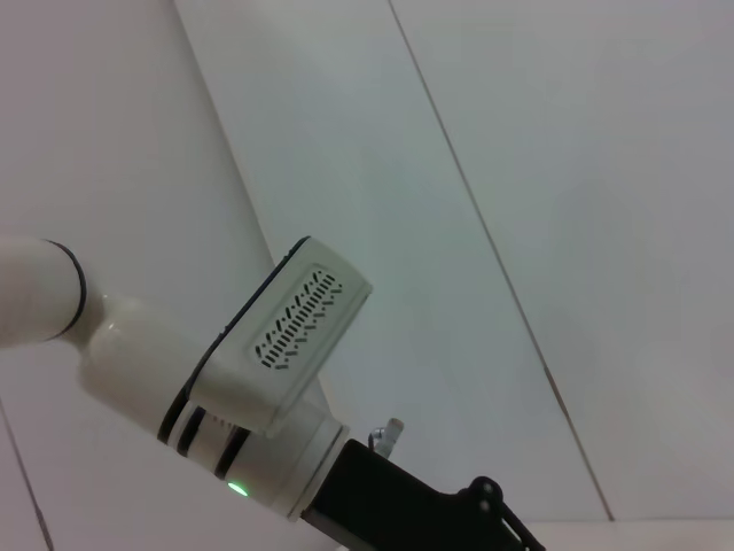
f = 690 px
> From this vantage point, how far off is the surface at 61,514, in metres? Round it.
Approximately 0.80 m.
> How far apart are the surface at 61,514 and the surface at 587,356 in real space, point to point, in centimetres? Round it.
Just about 61 cm.
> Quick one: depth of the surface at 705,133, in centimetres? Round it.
The depth is 53 cm.
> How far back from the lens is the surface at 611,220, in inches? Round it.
It's about 24 in away.
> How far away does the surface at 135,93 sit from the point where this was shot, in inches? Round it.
Depth: 40 in.
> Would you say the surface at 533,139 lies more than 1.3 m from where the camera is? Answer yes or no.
no
